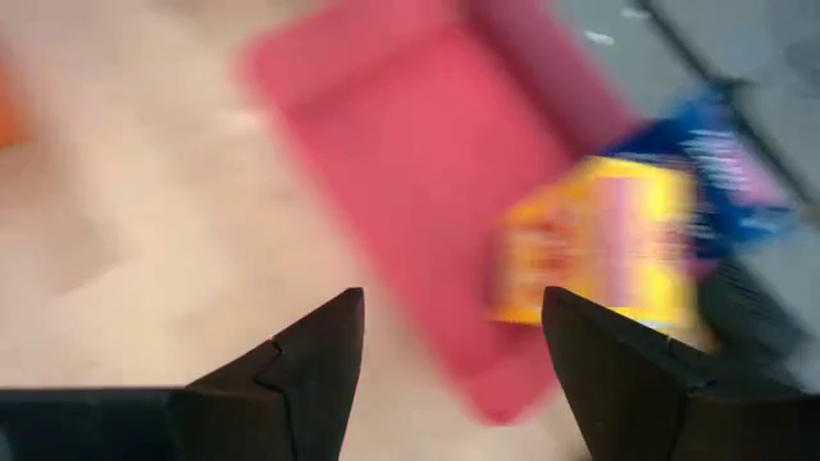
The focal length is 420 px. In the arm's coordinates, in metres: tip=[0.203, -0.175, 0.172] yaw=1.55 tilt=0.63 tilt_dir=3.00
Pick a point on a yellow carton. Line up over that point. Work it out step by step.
Yellow carton: at (602, 250)
Where the gripper would land: (405, 329)
Gap right in the image ≈ 0.073 m
Gap up in the image ≈ 0.029 m
Image right, in the arm's axes = (cos(yaw), sin(yaw)) = (cos(1.55), sin(1.55)) = (0.021, 1.000)
Image up, in the arm's axes = (-sin(yaw), cos(yaw)) = (-1.000, 0.021)
Move = gap right · image right + gap up · image up = 0.073 · (0.021, 1.000) + 0.029 · (-1.000, 0.021) = (-0.027, 0.074) m
Target = tip + move = (0.203, -0.175) + (-0.027, 0.074) = (0.176, -0.101) m
Length of the move = √((-0.027)² + 0.074²) = 0.079 m
Lined up to begin with (within 0.02 m)? 0.079 ≥ 0.02, so no
